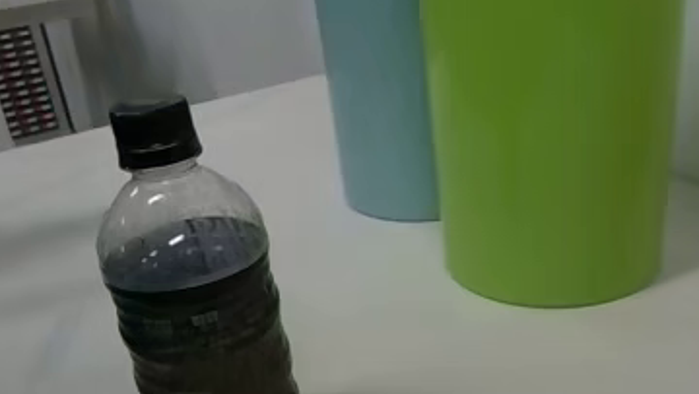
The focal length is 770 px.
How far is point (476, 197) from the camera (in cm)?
47.3
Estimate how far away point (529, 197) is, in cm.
45.1
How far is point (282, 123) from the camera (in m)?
0.918
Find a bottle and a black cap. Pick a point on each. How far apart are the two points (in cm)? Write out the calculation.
Bottle: pixel (193, 288), depth ≈ 29.0 cm
Black cap: pixel (160, 132), depth ≈ 28.1 cm
Gap across the image ≈ 5.8 cm
Depth gap = 29.0 − 28.1 = 0.9 cm
Straight-line distance = √(gap across the image² + depth gap²) = √(5.8² + 0.9²) = 5.9 cm
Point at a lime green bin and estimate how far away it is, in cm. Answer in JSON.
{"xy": [552, 76], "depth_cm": 41.3}
